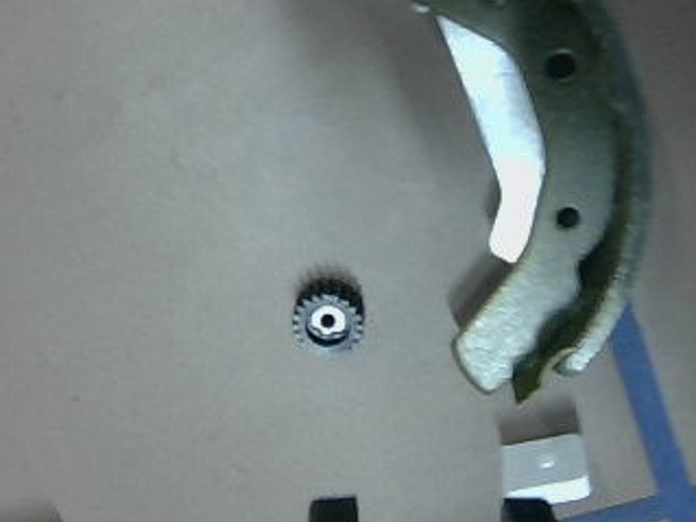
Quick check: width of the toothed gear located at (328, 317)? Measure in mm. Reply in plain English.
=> Best guess: 21 mm.
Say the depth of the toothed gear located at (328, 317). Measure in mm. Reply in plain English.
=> The toothed gear located at (328, 317) sits about 307 mm away.
